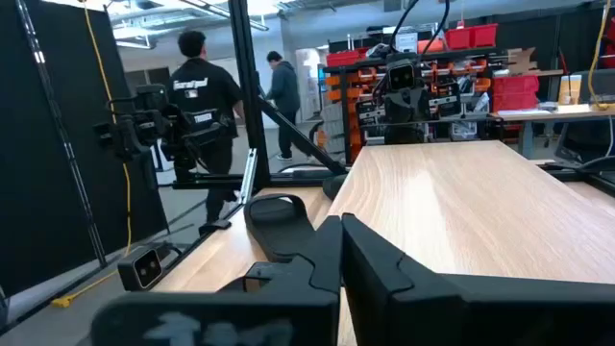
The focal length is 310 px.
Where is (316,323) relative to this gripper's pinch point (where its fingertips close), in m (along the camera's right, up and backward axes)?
(-0.010, 0.001, 0.074)

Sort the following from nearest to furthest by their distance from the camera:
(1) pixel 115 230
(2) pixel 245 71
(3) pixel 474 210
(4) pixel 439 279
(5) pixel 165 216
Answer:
(4) pixel 439 279 → (3) pixel 474 210 → (2) pixel 245 71 → (1) pixel 115 230 → (5) pixel 165 216

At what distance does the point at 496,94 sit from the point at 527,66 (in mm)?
1600

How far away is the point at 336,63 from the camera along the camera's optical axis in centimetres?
223.5

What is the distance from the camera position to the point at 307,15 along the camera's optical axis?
3.928 meters

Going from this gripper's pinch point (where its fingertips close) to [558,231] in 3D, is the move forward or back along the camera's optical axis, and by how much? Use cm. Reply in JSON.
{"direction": "forward", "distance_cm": 9.2}

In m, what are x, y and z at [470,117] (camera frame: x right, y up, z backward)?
(0.898, 0.315, -1.729)

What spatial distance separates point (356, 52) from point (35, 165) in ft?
6.777

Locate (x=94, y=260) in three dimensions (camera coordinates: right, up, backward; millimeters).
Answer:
(-1396, -563, -2000)

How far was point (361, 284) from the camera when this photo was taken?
2.98 inches

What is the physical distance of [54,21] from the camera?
170.5cm

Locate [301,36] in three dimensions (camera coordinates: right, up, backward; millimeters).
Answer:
(-109, 1781, -4000)

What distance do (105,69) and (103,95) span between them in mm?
160

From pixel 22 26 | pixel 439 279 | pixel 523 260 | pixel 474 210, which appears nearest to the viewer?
pixel 439 279

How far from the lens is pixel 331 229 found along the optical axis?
91 mm

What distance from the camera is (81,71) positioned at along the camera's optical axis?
1829mm

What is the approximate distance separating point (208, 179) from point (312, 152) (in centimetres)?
31.3

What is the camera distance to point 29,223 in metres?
1.723

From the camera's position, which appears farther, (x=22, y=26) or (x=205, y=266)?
(x=22, y=26)

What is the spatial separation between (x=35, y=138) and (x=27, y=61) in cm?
41.3

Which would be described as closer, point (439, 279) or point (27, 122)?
point (439, 279)

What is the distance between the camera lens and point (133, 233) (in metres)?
2.197

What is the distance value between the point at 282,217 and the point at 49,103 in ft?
6.230

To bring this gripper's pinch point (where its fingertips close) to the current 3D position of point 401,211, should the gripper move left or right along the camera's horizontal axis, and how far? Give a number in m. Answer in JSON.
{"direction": "right", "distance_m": 0.063}

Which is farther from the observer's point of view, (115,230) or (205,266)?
(115,230)

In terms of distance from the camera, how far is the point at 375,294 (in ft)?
0.216

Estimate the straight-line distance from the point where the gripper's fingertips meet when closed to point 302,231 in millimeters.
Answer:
406
